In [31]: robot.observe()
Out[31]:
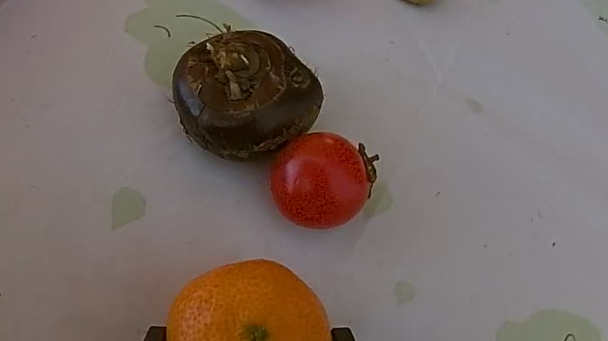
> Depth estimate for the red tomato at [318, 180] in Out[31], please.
12.4 centimeters
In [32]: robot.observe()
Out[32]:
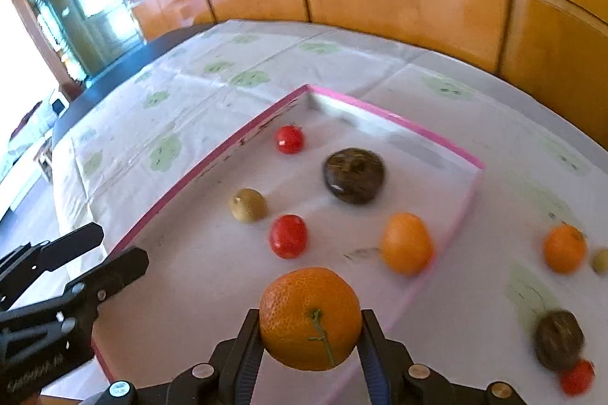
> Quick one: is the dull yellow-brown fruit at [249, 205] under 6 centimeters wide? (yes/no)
Yes
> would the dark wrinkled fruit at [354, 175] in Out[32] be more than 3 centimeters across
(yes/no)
Yes
